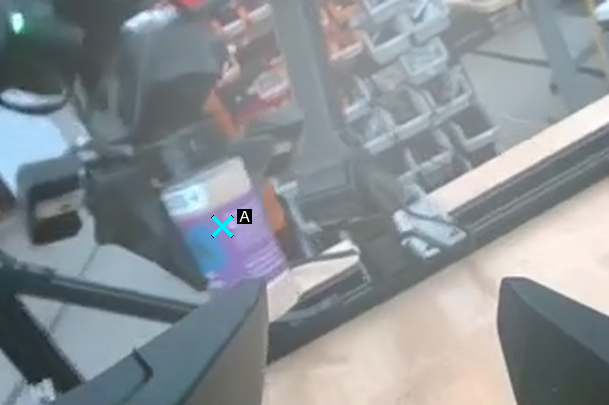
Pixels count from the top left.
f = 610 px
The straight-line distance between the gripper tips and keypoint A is 9.2 inches.
